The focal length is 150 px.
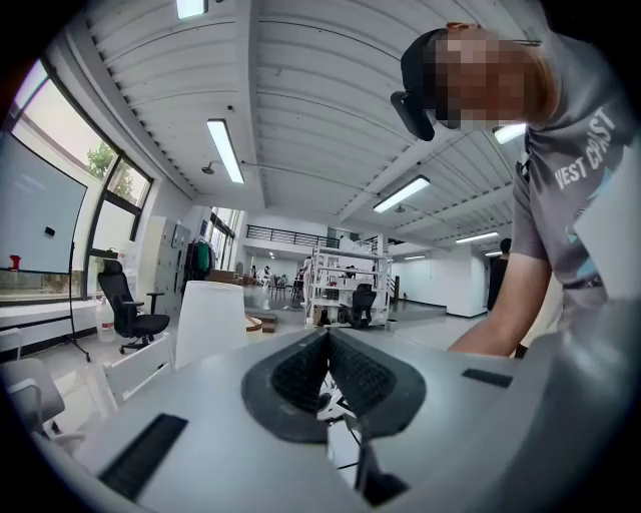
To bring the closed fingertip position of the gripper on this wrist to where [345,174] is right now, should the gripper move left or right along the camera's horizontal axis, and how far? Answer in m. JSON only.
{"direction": "right", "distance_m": 0.390}

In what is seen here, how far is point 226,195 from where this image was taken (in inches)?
125.58

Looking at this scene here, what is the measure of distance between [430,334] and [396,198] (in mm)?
3261

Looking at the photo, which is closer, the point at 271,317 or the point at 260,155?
the point at 260,155

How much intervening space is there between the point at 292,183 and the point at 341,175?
0.94m

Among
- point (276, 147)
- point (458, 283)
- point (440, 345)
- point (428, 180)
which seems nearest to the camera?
point (428, 180)

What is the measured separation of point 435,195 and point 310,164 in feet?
7.84

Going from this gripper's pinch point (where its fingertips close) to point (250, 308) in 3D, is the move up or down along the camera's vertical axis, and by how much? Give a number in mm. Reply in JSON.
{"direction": "down", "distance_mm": 1249}

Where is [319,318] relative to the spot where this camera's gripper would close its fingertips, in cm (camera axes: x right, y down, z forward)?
(-3.5, 126.8, 292.4)

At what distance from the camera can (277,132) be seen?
5.135 feet

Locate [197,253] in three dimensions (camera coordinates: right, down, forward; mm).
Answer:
(-2971, -33, 3045)

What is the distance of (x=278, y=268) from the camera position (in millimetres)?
6086

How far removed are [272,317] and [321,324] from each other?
1044 millimetres

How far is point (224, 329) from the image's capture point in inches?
9.04

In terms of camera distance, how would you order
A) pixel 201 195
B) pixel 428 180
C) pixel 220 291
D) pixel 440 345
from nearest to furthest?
1. pixel 220 291
2. pixel 428 180
3. pixel 440 345
4. pixel 201 195

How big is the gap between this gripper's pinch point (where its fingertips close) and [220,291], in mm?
234

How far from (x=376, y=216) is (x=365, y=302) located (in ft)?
7.18

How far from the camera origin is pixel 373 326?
3545 millimetres

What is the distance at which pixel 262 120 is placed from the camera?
4.485 feet

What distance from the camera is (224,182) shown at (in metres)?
2.67

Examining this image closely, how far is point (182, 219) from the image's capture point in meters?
2.73

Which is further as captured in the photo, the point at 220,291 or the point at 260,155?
the point at 260,155

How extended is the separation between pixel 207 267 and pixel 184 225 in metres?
1.17

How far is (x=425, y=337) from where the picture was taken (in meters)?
2.82

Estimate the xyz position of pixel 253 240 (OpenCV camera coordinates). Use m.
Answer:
(-2.475, -0.531, 5.263)

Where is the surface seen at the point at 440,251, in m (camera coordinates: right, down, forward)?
(4.232, -0.121, 4.570)
